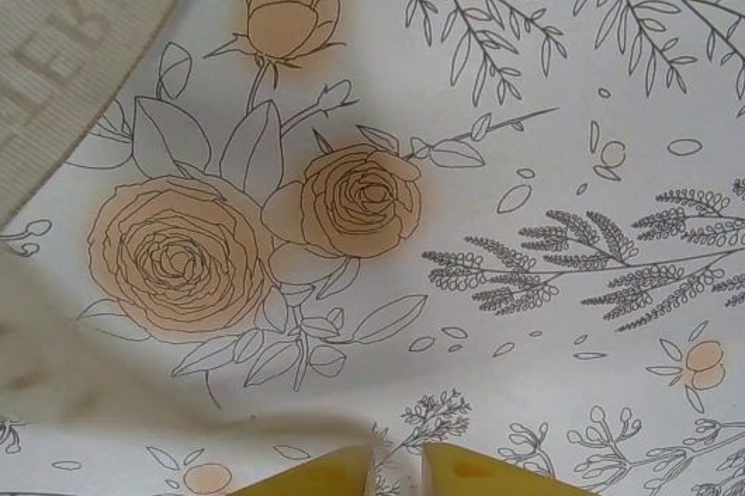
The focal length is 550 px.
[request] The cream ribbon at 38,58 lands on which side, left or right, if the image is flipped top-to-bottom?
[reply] Left.
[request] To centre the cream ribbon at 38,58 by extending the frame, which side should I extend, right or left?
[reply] Left.
